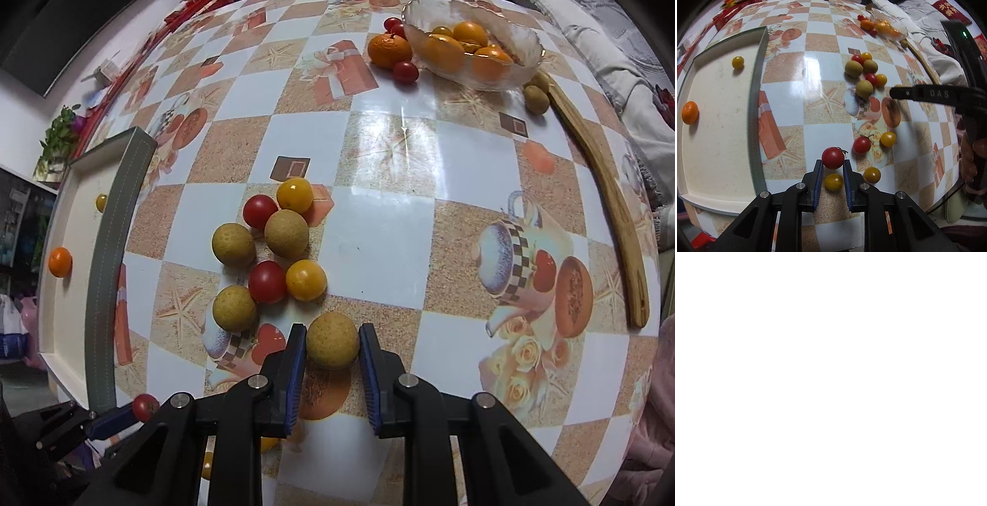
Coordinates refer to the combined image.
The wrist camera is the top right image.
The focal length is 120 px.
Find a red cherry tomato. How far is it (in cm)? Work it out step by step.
Position in the image: (833, 157)
Opposite edges: (822, 152), (843, 162)
Size in the image = sqrt((843 - 822)**2 + (162 - 152)**2) = 23 px
Real size ~ 2.2 cm
Depth = focal length * real size / size in the image = 120 * 2.2 / 23 = 11.5 cm
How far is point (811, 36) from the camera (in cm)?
17.8
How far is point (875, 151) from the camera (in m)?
0.159
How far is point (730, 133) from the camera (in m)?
0.116
